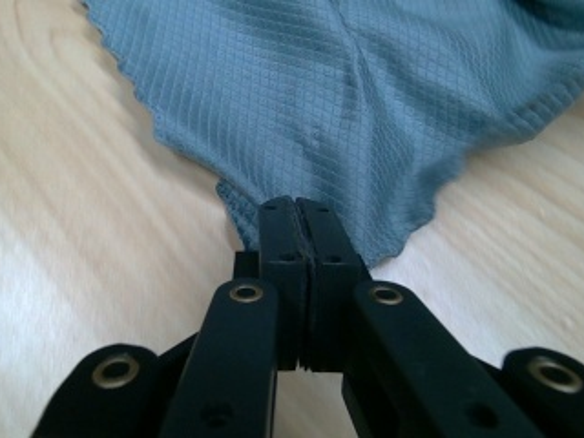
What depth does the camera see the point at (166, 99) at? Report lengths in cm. 11.0
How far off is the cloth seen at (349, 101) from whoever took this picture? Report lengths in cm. 11.3
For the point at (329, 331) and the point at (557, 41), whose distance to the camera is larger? point at (557, 41)
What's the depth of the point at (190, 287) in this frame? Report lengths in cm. 10.8
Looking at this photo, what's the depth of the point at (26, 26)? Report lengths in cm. 12.7
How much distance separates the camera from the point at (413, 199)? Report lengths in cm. 10.8
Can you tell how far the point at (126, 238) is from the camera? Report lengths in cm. 10.9
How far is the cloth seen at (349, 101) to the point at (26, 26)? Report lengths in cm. 11.2
